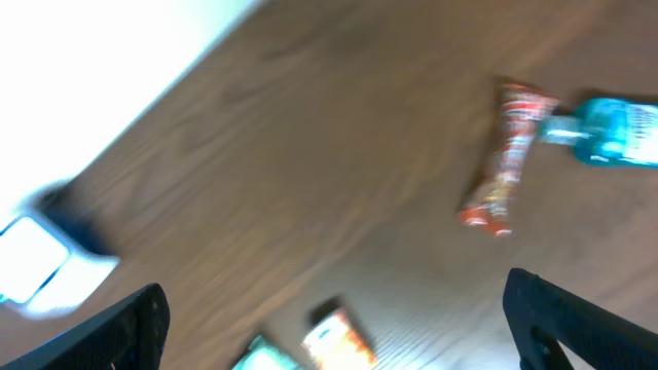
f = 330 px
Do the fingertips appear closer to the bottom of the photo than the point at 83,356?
No.
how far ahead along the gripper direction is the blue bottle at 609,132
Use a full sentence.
Ignoring sideways offset, the blue bottle at 609,132 is ahead of the fingertips along the gripper's pointing direction by 27.1 cm.
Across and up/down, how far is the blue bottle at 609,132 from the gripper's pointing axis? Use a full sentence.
The alignment correction needed for the blue bottle at 609,132 in the tool frame is 29.8 cm right and 2.4 cm down.
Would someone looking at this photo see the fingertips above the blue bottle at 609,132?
No.
